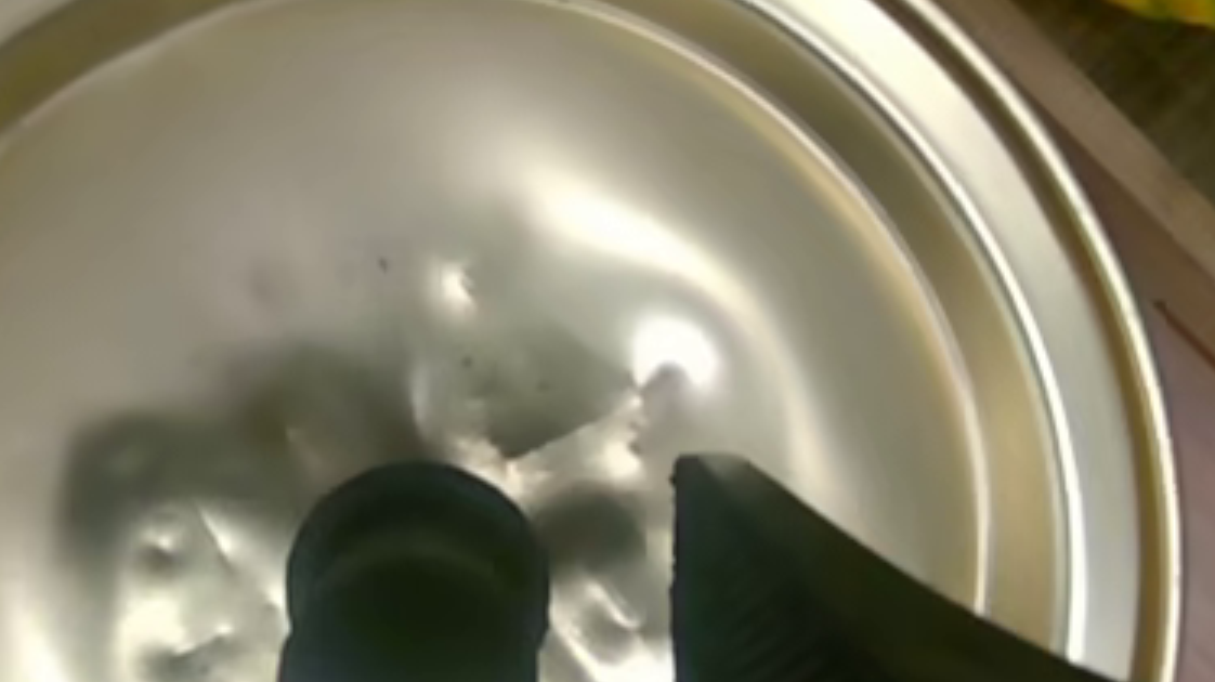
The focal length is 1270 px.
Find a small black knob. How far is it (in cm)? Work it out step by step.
Position in the image: (414, 631)
Edges: (292, 622), (541, 644)
Size in pixels = √((541 − 292)² + (644 − 622)²) = 250 px
Real size ≈ 2.3 cm
Depth = focal length × real size ÷ size in pixels = 1270 × 2.3 ÷ 250 = 11.7 cm
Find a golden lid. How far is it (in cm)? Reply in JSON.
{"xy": [378, 199], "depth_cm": 13.9}
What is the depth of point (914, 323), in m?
0.144
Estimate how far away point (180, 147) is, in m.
0.140
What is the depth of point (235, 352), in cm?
13.9
